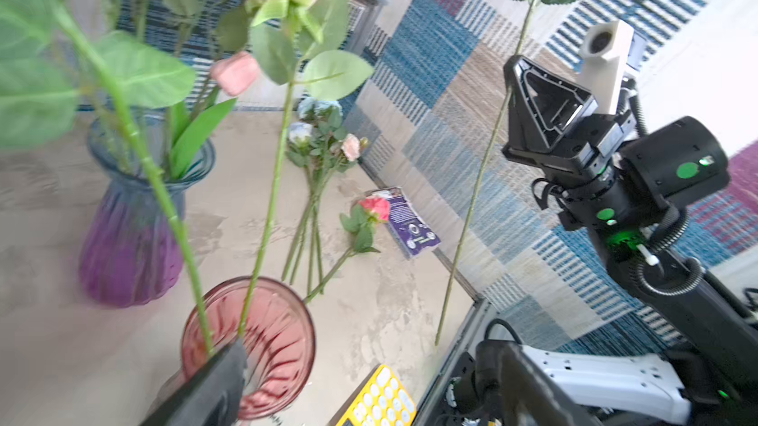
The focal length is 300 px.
Prompt: If a laser pointer held at the purple-blue vase at pixel 130,253 put its dot on the red vase at pixel 280,330, in which direction across the image was it shining, right or left?
Response: right

Prompt: A graduated filter darkens the photo progressively toward its bottom edge. Which of the purple-blue vase at pixel 130,253 or the red vase at pixel 280,330 gets darkened more?
Response: the red vase

Prompt: Suppose someone exchanges the positions of the red vase at pixel 280,330 and the purple-blue vase at pixel 130,253; where would the red vase at pixel 280,330 sit relative to the purple-blue vase at pixel 130,253 in the photo, right or left?
Response: left

